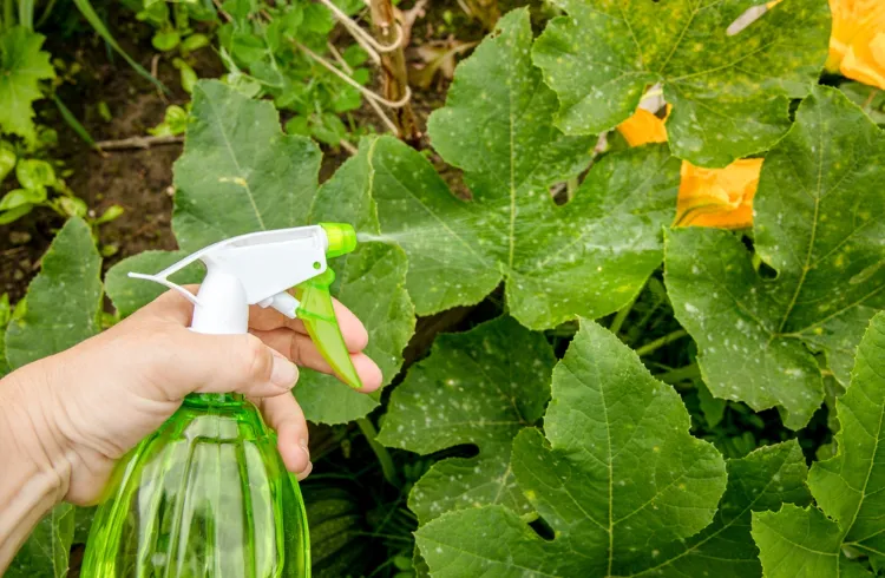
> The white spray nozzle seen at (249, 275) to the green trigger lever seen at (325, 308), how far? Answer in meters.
0.042 meters
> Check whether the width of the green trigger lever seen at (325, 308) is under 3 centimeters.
yes
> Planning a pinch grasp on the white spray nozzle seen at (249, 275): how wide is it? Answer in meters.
0.032 meters
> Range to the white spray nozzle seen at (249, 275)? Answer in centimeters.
55.3 centimeters
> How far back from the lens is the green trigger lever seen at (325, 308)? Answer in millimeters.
576 millimeters
